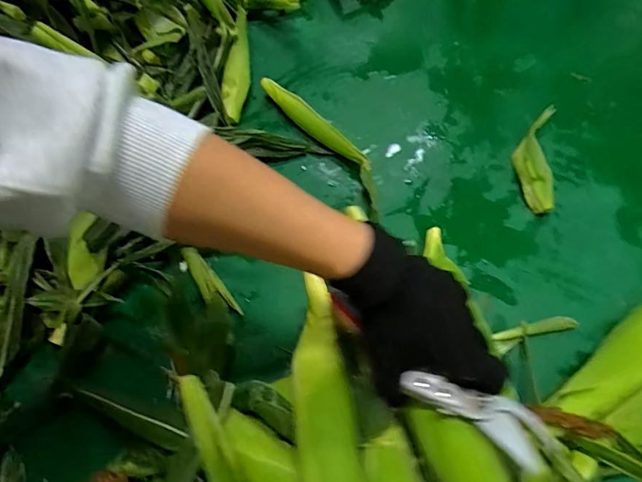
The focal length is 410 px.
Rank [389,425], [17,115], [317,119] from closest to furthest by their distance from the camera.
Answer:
[17,115]
[389,425]
[317,119]

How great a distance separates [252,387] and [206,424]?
58mm

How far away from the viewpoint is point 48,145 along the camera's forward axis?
20.3cm

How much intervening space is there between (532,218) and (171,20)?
62.8cm

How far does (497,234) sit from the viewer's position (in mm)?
518

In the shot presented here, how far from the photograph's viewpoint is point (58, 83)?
0.208 meters

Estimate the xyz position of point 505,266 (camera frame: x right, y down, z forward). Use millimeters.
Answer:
(231, 32, 501)

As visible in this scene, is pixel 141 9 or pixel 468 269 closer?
pixel 468 269

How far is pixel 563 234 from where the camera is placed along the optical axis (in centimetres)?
51.2

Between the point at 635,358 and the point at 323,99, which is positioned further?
the point at 323,99

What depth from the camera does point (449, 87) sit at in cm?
63.4

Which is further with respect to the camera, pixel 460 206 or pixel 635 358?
pixel 460 206

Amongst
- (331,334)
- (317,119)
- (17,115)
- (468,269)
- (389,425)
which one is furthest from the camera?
(317,119)

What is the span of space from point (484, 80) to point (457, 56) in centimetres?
6.6

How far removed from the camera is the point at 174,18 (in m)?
0.677

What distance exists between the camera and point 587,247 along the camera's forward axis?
50.0cm

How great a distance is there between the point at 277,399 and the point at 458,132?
43.8 centimetres

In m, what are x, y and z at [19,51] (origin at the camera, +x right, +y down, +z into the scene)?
(-0.144, -0.091, 0.210)

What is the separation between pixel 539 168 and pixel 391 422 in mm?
390

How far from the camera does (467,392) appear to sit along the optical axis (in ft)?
0.997

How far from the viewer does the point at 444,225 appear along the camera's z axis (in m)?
0.529

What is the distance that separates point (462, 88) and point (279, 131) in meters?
0.293

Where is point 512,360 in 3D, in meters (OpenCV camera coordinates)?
(0.216, 0.134, 0.448)
